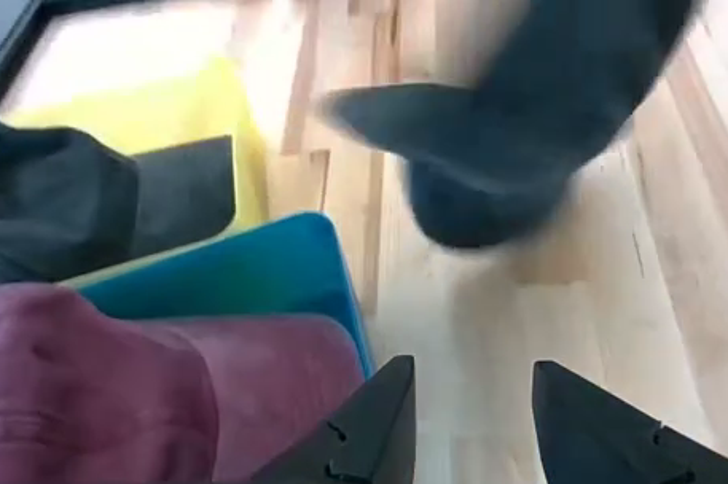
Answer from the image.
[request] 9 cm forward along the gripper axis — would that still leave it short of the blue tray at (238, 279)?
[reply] Yes.
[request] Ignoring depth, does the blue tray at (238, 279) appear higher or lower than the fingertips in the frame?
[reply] Higher.
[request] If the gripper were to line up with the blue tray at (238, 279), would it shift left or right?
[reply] left
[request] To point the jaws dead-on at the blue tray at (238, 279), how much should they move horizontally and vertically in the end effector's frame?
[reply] 12.6 cm to the left and 4.2 cm down.
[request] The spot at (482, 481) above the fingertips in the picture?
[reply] No.
